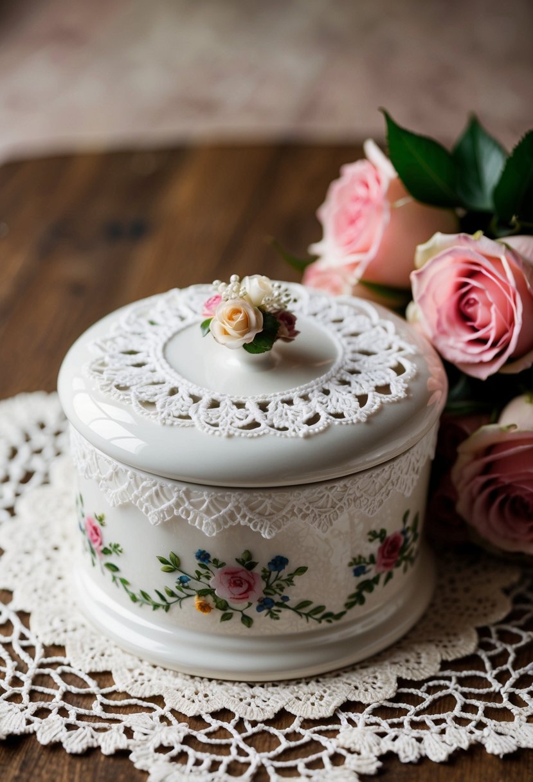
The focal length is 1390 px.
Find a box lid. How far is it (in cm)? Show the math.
Location: (249, 394)
Opposite edges: (58, 391), (443, 391)
Span in pixels = 443 - 58 = 385 px
True span: about 14.6 cm
Depth = focal length * true span / span in pixels = 1390 * 14.6 / 385 = 52.7 cm
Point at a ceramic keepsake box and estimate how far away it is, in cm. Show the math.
Location: (252, 481)
Opposite edges: (234, 278), (268, 678)
Span in pixels = sqrt((268 - 234)^2 + (678 - 278)^2) = 401 px
True span: about 15.4 cm
Depth = focal length * true span / span in pixels = 1390 * 15.4 / 401 = 53.4 cm
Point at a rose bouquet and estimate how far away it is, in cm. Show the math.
Location: (455, 303)
Opposite edges: (386, 115), (511, 550)
Span in pixels = sqrt((511 - 386)^2 + (550 - 115)^2) = 453 px
True span: about 19.1 cm
Depth = focal length * true span / span in pixels = 1390 * 19.1 / 453 = 58.6 cm
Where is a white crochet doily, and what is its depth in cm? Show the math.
Location: (263, 415)
Opposite edges: (85, 368), (416, 370)
Span in pixels = sqrt((416 - 85)^2 + (370 - 368)^2) = 331 px
True span: about 12.8 cm
Depth = focal length * true span / span in pixels = 1390 * 12.8 / 331 = 53.8 cm
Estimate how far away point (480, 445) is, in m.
0.566
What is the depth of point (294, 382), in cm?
53.1
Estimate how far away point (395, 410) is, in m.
0.519
